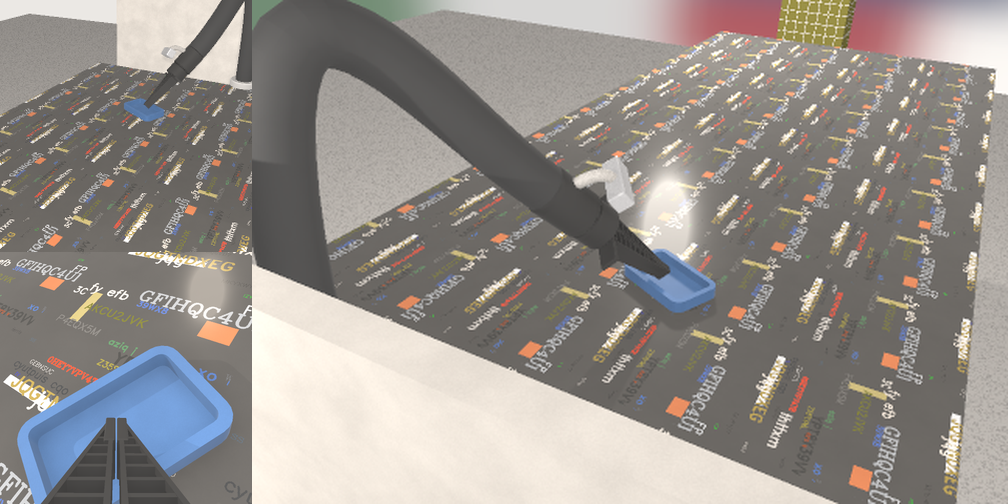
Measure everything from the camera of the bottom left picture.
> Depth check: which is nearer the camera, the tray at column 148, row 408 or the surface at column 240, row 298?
tray at column 148, row 408
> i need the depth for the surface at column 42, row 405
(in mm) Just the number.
193
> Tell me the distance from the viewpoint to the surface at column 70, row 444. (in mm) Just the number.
167
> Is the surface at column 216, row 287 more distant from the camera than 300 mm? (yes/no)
no
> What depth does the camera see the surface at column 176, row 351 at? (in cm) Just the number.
17.5
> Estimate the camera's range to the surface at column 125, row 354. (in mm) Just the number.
204
